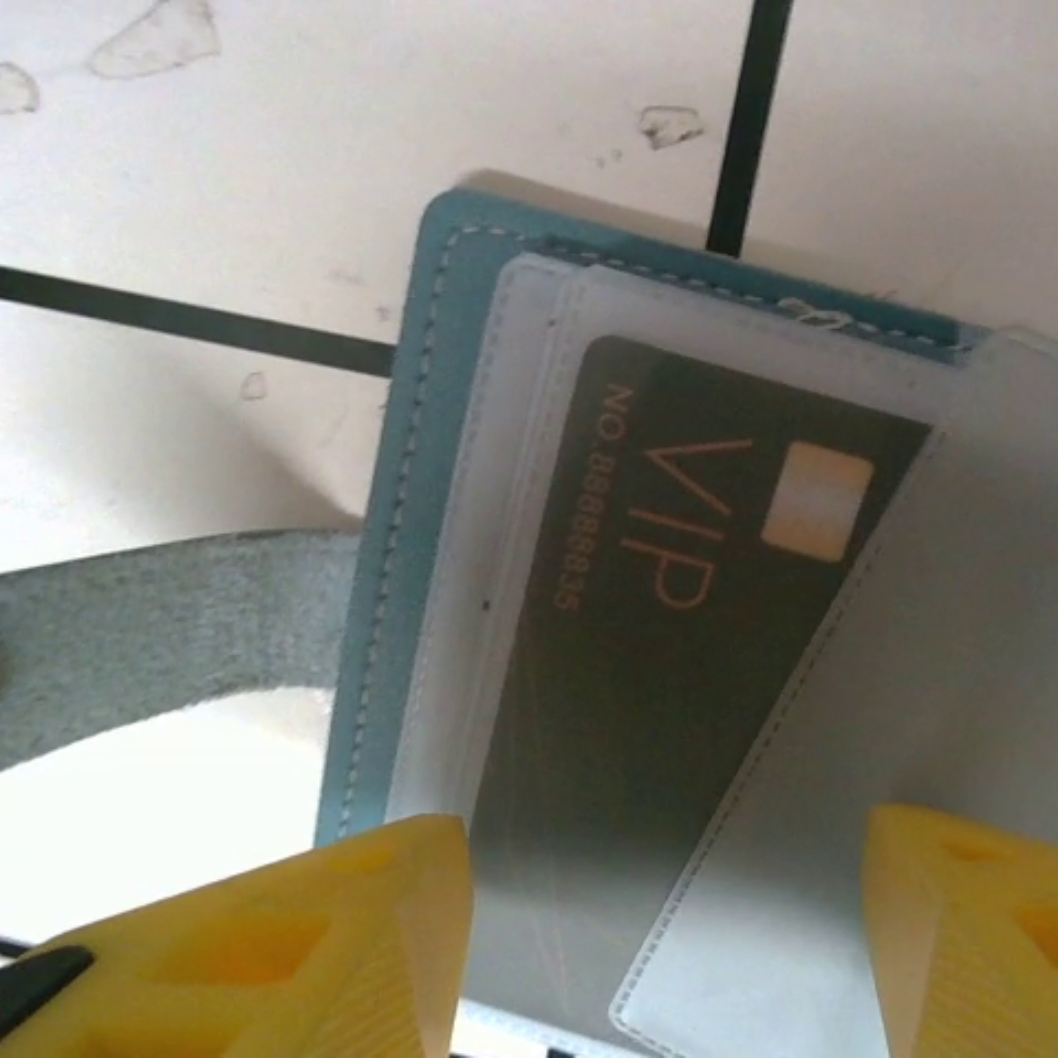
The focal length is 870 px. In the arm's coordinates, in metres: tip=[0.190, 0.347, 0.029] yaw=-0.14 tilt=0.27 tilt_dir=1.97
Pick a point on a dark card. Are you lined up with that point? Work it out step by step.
Dark card: at (668, 596)
Where the gripper would land: (672, 823)
Gap right in the picture ≈ 0.000 m
Gap up in the picture ≈ 0.027 m
Picture right, in the arm's axes = (cos(yaw), sin(yaw)) = (cos(-0.14), sin(-0.14)) = (0.990, -0.140)
Picture up, in the arm's axes = (-sin(yaw), cos(yaw)) = (0.140, 0.990)
Move = gap right × picture right + gap up × picture up = 0.000 × (0.990, -0.140) + 0.027 × (0.140, 0.990) = (0.004, 0.027) m
Goal = tip + move = (0.190, 0.347) + (0.004, 0.027) = (0.194, 0.374) m
Length of the move = √(0.004² + 0.027²) = 0.027 m
Lined up (within 0.02 m)? 0.027 ≥ 0.02, so no
